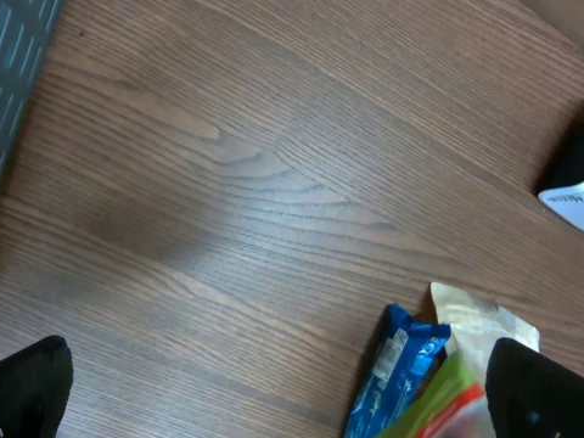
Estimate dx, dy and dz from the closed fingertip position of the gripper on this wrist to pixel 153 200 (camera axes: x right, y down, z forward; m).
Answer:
(-0.110, -0.050, 0.228)

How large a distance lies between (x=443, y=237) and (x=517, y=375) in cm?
33.4

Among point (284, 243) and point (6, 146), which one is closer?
point (6, 146)

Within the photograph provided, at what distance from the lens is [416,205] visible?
0.388m

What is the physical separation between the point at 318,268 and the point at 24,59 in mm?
271

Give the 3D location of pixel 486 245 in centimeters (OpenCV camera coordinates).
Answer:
(19.9, 2.7, 41.3)

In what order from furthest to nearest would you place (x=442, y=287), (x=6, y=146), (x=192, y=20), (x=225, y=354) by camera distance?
(x=442, y=287), (x=225, y=354), (x=192, y=20), (x=6, y=146)

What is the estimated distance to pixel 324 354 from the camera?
0.375 metres

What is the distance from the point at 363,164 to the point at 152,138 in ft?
0.615

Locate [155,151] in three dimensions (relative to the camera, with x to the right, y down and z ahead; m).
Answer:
(-0.113, -0.056, 0.320)

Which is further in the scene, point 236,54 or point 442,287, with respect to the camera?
point 442,287

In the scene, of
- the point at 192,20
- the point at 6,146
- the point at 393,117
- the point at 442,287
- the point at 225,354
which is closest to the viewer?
the point at 6,146

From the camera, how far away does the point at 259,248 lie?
1.149 feet

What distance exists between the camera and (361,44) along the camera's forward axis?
361 millimetres

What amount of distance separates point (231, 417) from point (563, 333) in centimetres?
37.5

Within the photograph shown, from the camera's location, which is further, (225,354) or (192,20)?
(225,354)

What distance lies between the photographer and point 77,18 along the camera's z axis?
0.975 feet

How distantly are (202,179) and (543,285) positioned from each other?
37.9 cm

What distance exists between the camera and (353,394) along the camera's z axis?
388mm

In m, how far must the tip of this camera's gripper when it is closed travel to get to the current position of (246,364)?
0.280

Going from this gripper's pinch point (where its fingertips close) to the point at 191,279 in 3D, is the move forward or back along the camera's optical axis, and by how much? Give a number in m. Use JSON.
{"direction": "forward", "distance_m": 0.241}

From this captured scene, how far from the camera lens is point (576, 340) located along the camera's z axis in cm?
45.6

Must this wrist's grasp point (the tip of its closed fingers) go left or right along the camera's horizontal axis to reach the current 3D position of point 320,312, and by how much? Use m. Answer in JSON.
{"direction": "right", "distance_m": 0.031}

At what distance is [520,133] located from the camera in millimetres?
413

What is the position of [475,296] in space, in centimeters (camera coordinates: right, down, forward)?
(18.8, 8.0, 41.5)

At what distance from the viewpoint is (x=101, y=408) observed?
1.068ft

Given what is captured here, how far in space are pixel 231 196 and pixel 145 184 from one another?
0.072m
